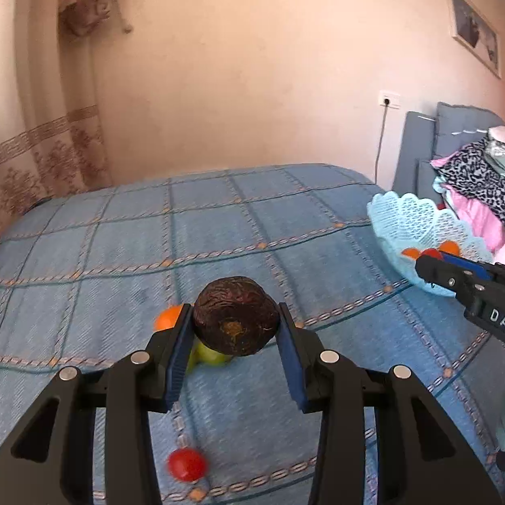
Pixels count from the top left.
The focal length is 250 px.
Suppose the lens is sharp at the distance of the dark brownish round fruit @ (236,318). Is the orange @ (413,250) blurry from being behind the focus or in front of the focus?
Options: behind the focus | in front of the focus
behind the focus
In this frame rotated by 180 degrees, is the dark brownish round fruit @ (236,318) to the right or left of the orange @ (413,250)?
Options: right | left
right
Nudge the orange @ (413,250) a little leftward in the picture: are the dark brownish round fruit @ (236,318) and the orange @ (413,250) then further apart or closer together?
Options: further apart | closer together
closer together
